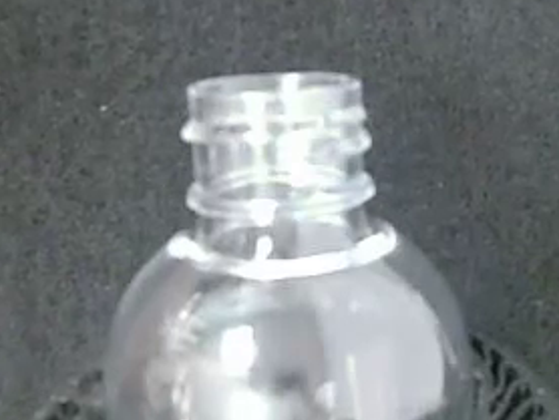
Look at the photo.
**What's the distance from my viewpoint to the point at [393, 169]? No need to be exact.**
0.17 m

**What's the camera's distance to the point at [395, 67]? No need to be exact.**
0.17 m

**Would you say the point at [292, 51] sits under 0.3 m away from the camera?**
yes

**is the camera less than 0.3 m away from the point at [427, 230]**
yes

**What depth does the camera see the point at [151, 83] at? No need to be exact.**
0.17 m

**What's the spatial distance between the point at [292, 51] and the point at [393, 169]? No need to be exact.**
0.03 m

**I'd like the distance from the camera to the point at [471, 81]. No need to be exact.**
0.17 m

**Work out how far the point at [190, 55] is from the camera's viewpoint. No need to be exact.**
0.18 m

